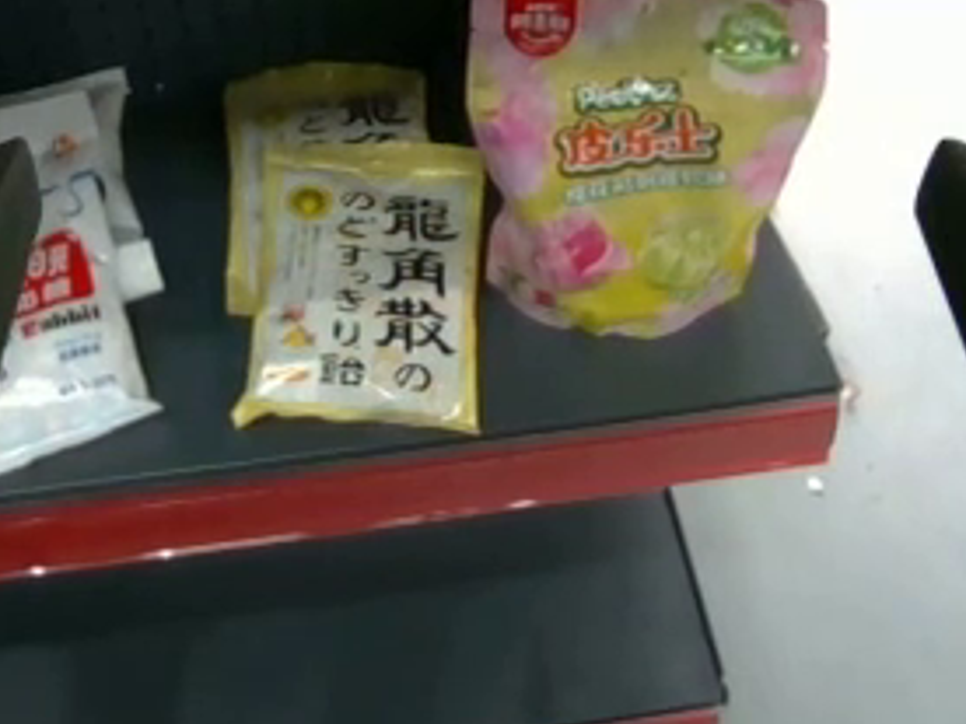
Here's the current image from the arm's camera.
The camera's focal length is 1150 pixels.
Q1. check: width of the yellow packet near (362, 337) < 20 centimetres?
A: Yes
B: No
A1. A: Yes

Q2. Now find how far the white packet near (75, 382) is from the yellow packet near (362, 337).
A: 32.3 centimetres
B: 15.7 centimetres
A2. B: 15.7 centimetres

